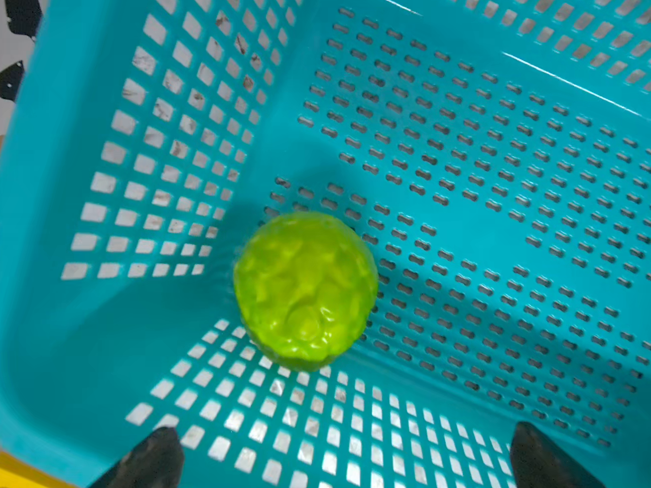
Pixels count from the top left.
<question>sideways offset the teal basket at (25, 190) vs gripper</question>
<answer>3.8 inches left, approximately.</answer>
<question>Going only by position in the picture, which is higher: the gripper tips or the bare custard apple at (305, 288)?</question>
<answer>The bare custard apple at (305, 288) is higher in the picture.</answer>
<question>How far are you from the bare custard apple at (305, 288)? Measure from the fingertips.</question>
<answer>Close to 2.4 inches.</answer>
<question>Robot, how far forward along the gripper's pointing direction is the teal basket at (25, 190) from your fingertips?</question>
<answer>1.4 inches or so.</answer>
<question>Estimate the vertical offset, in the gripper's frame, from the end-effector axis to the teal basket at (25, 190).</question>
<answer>2.3 inches up in the wrist view.</answer>
